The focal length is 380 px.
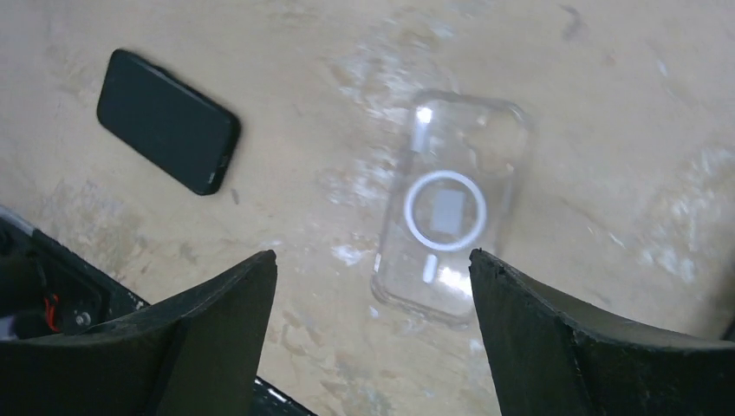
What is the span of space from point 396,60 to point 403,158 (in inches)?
2.65

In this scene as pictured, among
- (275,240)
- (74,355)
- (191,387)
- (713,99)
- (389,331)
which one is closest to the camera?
(74,355)

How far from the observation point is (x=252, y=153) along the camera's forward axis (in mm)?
306

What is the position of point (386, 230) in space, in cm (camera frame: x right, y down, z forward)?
(0.8, 1.3, 27.4)

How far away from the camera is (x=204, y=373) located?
86 mm

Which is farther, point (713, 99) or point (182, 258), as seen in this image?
point (182, 258)

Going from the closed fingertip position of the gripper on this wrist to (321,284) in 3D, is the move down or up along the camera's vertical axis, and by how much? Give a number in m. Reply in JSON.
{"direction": "down", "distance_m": 0.030}

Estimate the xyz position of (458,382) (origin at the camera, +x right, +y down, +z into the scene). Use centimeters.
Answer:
(6.0, 12.1, 26.7)

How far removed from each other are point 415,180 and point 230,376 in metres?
0.19

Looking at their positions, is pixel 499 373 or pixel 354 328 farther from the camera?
pixel 354 328

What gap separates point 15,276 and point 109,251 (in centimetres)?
9.3

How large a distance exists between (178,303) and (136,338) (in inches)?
1.28

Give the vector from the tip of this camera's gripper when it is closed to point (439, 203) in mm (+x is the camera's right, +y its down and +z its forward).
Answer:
(47, -33, 110)

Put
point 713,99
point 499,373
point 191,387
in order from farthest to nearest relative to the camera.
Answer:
point 713,99
point 499,373
point 191,387

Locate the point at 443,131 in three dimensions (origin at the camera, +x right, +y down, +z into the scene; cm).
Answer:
(4.6, -5.5, 25.3)

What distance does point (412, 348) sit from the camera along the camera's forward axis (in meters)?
0.28

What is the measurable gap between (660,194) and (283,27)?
10.90 inches

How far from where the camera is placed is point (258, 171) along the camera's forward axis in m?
0.31

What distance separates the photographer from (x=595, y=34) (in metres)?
0.22

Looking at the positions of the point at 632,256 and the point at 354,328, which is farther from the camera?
the point at 354,328

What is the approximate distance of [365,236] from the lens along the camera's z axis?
11.01 inches

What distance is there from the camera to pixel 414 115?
25.8 centimetres

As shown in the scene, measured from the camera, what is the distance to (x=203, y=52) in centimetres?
31.3

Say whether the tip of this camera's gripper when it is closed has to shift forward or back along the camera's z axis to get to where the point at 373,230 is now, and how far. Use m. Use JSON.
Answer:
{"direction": "forward", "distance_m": 0.129}

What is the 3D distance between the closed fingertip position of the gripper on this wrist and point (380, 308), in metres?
0.14

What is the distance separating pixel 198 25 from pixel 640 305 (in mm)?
384

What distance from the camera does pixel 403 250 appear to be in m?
0.27
